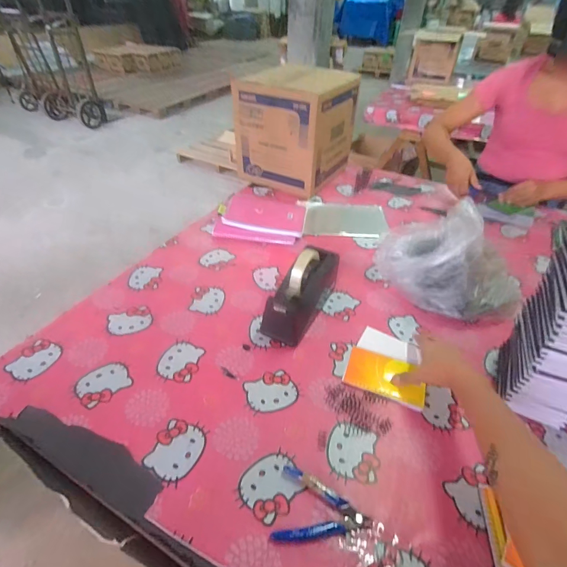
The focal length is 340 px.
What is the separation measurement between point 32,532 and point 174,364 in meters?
1.130

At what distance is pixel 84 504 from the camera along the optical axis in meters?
0.456

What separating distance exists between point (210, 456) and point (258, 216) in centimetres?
64.4

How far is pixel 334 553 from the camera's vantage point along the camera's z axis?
41.3 cm

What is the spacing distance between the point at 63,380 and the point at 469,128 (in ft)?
7.158

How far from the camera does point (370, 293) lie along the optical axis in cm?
76.8

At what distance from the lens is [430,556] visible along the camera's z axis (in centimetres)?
41.2

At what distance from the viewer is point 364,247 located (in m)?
0.918

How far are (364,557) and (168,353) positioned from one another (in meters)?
0.425

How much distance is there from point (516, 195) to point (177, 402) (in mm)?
1115

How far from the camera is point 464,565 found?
0.409 meters

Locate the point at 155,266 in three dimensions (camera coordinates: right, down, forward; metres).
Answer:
(-0.308, -0.042, 0.826)

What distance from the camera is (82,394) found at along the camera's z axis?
1.832 feet

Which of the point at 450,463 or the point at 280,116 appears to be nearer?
the point at 450,463

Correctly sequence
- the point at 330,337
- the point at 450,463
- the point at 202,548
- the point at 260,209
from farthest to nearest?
the point at 260,209 > the point at 330,337 > the point at 450,463 > the point at 202,548

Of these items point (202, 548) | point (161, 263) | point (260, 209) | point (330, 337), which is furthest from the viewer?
point (260, 209)

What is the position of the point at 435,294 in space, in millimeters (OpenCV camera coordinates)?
(302, 22, 681)

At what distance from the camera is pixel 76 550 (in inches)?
45.45

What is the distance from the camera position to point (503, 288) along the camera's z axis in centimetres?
72.3

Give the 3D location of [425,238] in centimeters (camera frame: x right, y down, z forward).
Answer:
(30.1, -9.5, 73.0)

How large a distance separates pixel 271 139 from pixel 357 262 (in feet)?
1.658

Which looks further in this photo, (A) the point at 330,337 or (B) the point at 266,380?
(A) the point at 330,337

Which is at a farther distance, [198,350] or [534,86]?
[534,86]
